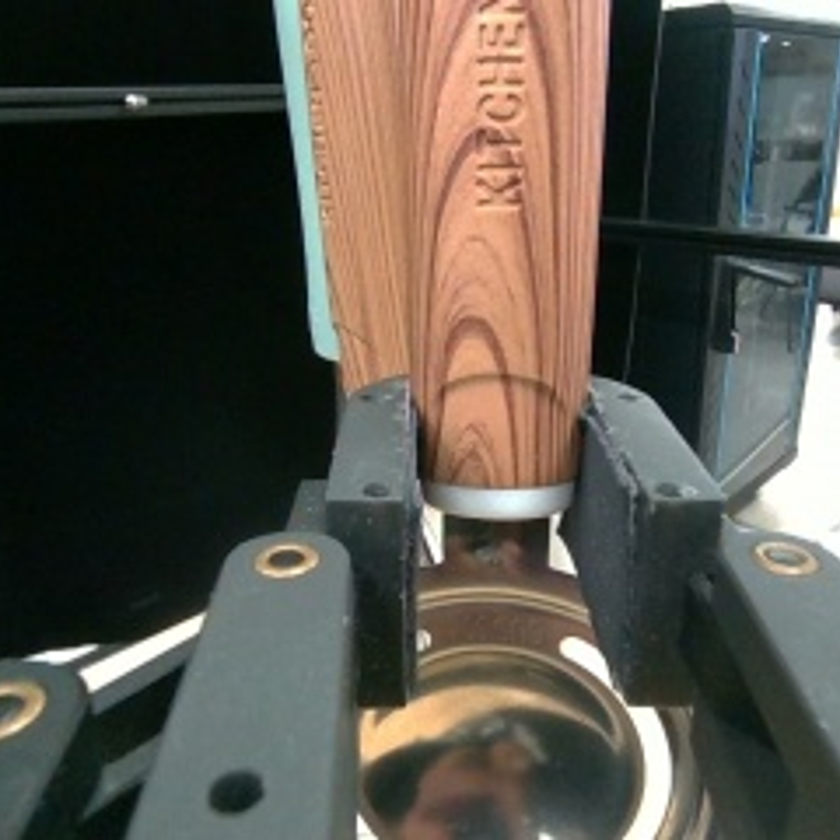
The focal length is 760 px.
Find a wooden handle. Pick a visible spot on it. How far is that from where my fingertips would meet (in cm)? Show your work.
Where the fingertips would meet: at (509, 464), depth ≈ 11.2 cm
Wooden handle: at (505, 54), depth ≈ 8.5 cm
Forward = object depth − fingertip depth = 8.5 − 11.2 = -2.7 cm
Right of the fingertips ≈ -0.2 cm
Down from the fingertips ≈ -4.8 cm
Straight-line distance = √(forward² + right² + down²) = √((-2.7)² + (-0.2)² + (-4.8)²) = 5.5 cm
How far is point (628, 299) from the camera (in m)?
1.443
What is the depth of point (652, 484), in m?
0.078
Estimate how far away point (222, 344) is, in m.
1.256
